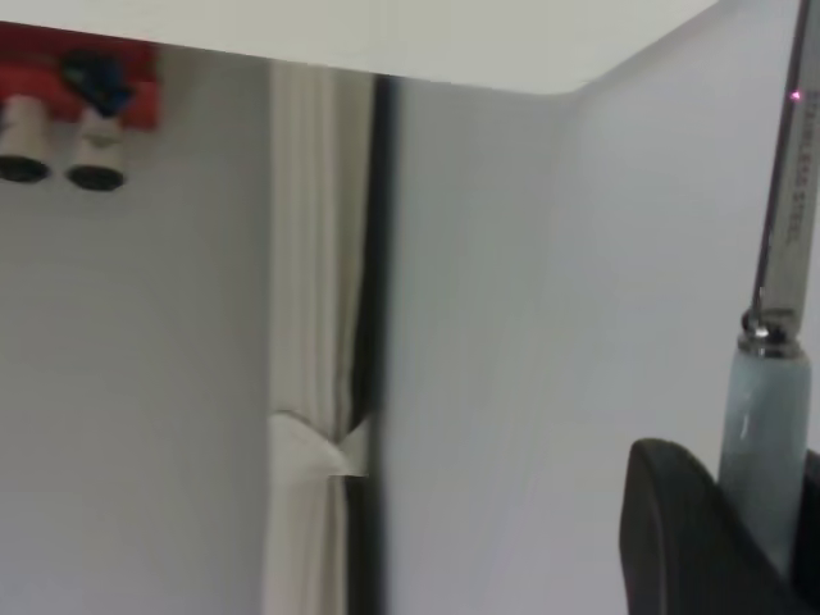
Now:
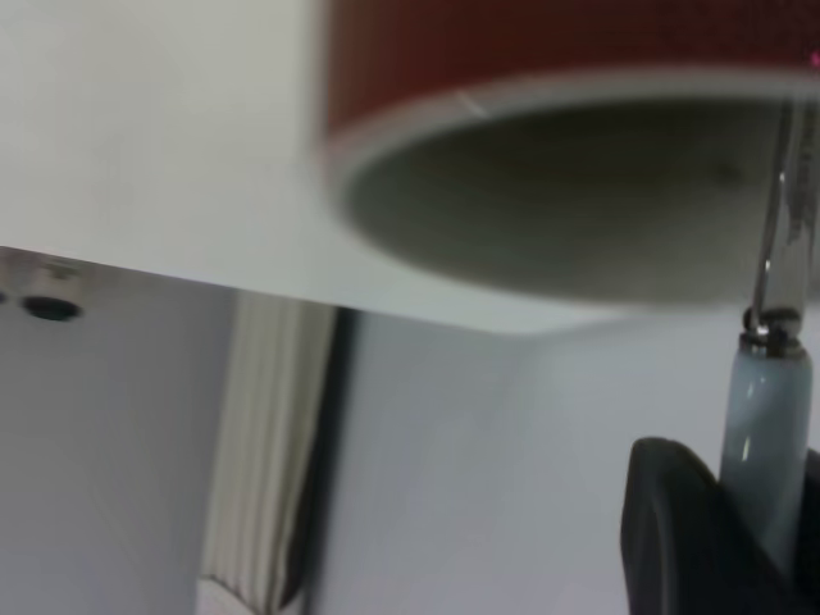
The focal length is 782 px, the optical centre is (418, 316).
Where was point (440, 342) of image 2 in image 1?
[480, 141]
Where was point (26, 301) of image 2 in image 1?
[71, 173]
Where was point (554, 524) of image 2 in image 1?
[606, 264]
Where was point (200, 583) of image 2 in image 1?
[271, 419]
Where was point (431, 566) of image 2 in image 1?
[489, 348]
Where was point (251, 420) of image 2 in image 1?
[301, 262]
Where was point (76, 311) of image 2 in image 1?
[120, 180]
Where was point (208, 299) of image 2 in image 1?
[244, 160]
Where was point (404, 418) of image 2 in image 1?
[450, 226]
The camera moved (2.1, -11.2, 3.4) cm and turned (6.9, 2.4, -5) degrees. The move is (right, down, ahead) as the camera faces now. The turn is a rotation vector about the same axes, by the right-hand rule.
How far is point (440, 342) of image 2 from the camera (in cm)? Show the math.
Same point in image 1: (480, 141)
Lens distortion: small
Without the rotation = (480, 141) rotated by (-6.9, -2.4, 5) degrees = (457, 242)
Parallax in y = 242 − 342 = -100 px
Pixels from centre = 242 − 316 = -74 px
Depth = (focal length × move down − pixels from centre × move ahead) ÷ parallax = (782 × (-11.2) − (-74) × 3.4) ÷ (-100) = (-8758.4 − (-251.6)) ÷ (-100) = -8506.8 ÷ (-100) = 85.1 cm
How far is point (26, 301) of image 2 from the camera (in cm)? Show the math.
Same point in image 1: (71, 173)
Lens distortion: small
Without the rotation = (71, 173) rotated by (-6.9, -2.4, 5) degrees = (47, 236)
Parallax in y = 236 − 301 = -65 px
Pixels from centre = 236 − 316 = -80 px
Depth = (focal length × move down − pixels from centre × move ahead) ÷ parallax = (782 × (-11.2) − (-80) × 3.4) ÷ (-65) = (-8758.4 − (-272)) ÷ (-65) = -8486.4 ÷ (-65) = 130.6 cm
